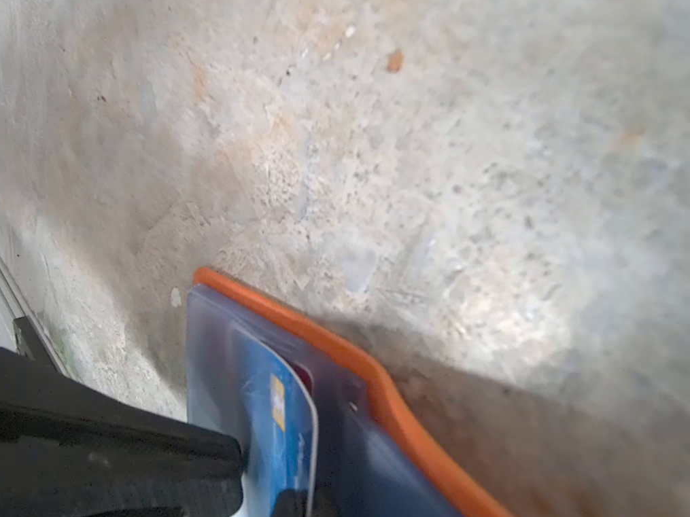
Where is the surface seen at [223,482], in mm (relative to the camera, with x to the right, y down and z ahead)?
(-33, 55, 118)

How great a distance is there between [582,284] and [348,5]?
0.203ft

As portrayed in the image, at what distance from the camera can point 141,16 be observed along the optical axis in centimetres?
14.3

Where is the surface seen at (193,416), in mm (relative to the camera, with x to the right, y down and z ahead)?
(-55, 52, 157)

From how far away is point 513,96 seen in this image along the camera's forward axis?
0.07 meters

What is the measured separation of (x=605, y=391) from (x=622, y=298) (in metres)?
0.01

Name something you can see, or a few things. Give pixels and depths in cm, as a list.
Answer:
- sleeves [281,433]: 11.0 cm

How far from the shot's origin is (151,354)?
192mm

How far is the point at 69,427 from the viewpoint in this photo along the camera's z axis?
112mm

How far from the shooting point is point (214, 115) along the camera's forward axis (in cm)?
12.5

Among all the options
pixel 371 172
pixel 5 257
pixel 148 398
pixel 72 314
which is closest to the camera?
pixel 371 172

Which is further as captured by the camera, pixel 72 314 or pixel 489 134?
pixel 72 314

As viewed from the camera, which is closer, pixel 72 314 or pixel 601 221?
pixel 601 221

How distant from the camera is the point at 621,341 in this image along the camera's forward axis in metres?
0.07

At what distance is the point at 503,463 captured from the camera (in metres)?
0.09

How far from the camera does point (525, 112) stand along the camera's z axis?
7.0 cm

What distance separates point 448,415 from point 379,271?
1.14 inches

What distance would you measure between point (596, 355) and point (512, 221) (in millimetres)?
22
